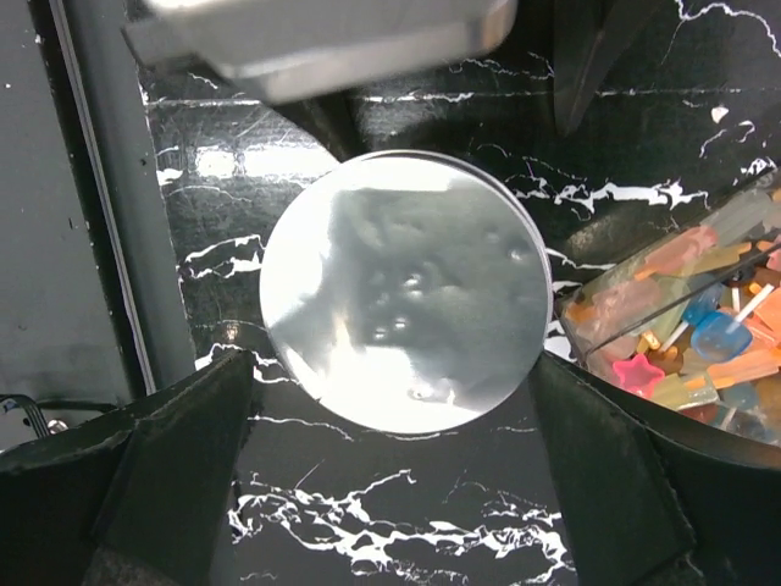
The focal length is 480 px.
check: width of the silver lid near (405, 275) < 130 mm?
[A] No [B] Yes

[B]

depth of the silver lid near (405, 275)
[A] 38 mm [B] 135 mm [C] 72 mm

[B]

